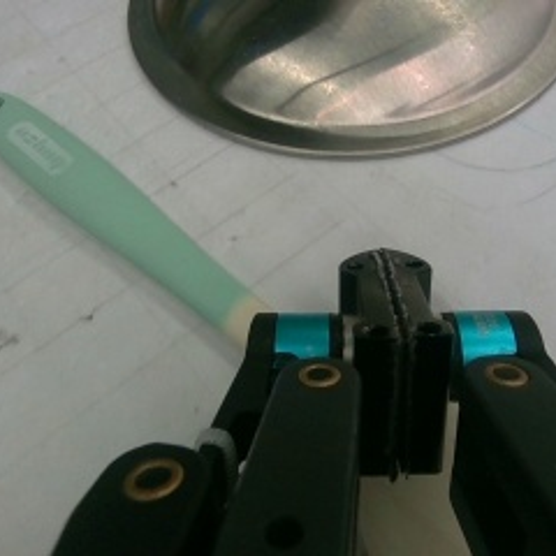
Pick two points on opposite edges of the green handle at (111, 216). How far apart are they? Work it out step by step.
Actual size: about 1.6 cm
Edges: (96, 236), (135, 185)
Size in the image = sqrt((135 - 96)^2 + (236 - 185)^2) = 64 px
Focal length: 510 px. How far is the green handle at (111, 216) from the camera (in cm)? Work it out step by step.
Depth = focal length * actual size / size in the image = 510 * 1.6 / 64 = 12.8 cm
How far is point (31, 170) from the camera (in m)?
0.130
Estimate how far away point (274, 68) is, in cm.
14.4
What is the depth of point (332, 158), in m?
0.133
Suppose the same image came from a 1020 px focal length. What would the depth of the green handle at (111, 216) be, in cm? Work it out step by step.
Depth = focal length * actual size / size in the image = 1020 * 1.6 / 64 = 25.5 cm
